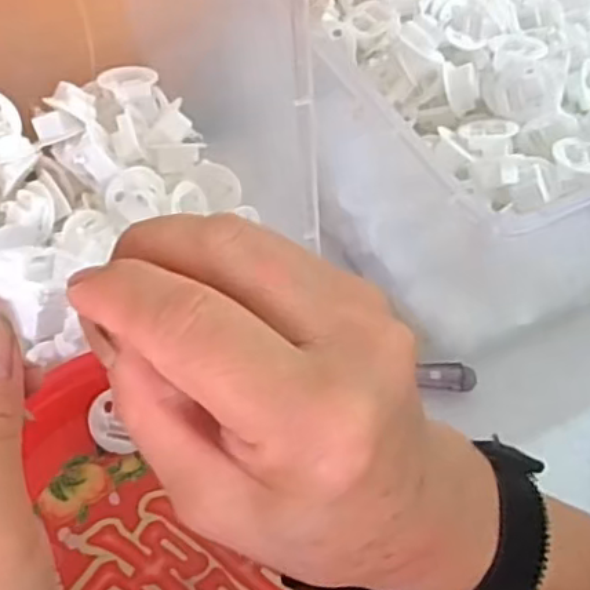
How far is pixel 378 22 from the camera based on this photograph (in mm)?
510

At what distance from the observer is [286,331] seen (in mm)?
177

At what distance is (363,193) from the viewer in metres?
0.437

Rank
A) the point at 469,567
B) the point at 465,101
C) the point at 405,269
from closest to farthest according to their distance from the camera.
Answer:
the point at 469,567 → the point at 405,269 → the point at 465,101

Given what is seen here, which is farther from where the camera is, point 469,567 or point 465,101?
point 465,101

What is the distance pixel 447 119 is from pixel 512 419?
0.183 m

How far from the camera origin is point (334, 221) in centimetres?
48.2

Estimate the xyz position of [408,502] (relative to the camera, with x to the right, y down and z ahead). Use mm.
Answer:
(28, 51, 192)

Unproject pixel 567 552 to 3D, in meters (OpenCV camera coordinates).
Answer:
(0.083, 0.080, 0.241)

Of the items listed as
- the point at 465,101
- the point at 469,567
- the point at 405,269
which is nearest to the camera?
the point at 469,567

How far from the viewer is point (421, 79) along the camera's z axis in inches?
19.24

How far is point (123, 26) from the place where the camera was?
445mm

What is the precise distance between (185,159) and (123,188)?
0.137 feet

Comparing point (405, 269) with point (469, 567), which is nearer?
point (469, 567)

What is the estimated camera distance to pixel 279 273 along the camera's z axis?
7.11 inches

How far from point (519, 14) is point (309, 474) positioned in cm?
41.9

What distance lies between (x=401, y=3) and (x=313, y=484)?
1.359 ft

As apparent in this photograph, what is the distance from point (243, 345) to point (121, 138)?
0.987 ft

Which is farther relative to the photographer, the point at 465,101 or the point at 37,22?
the point at 465,101

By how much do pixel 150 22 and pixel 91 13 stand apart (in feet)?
0.106

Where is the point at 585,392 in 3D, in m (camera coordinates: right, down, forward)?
(0.162, 0.056, 0.450)

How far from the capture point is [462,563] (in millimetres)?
217

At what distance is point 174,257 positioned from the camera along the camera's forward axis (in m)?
0.181
